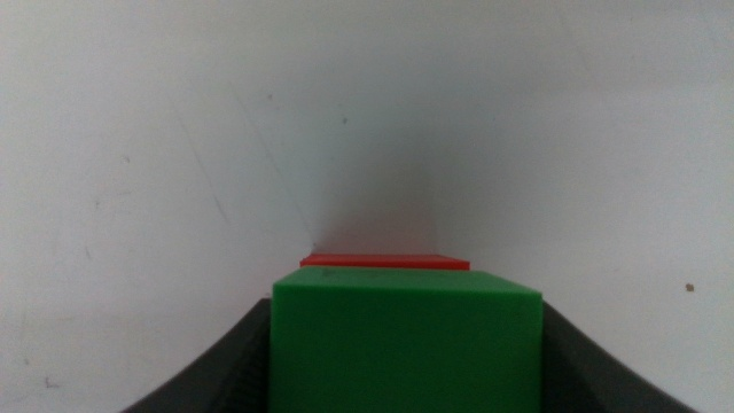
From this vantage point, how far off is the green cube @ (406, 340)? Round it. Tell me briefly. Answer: Close to 0.11 m.
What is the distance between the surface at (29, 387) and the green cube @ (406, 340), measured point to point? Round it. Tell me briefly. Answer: Best guess: 0.16 m.
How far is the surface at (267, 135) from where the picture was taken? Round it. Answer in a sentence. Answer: It's roughly 0.19 m from the lens.
